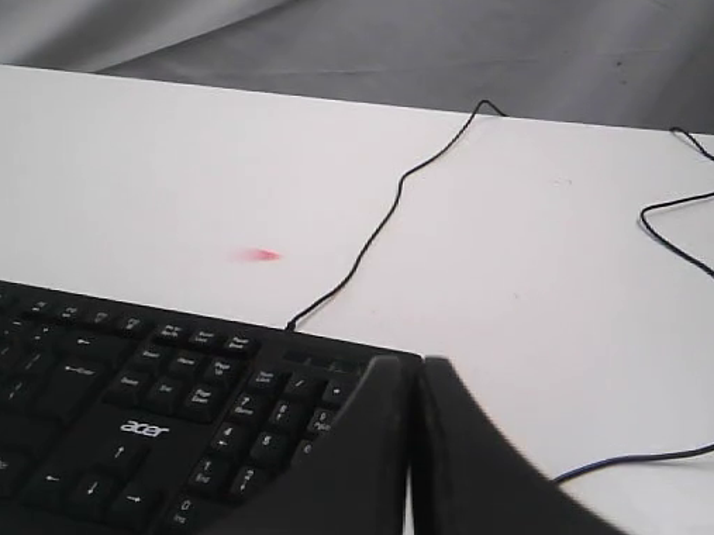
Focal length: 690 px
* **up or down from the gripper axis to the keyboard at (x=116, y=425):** Down
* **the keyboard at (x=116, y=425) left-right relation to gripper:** Left
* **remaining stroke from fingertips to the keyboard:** 6.7 in
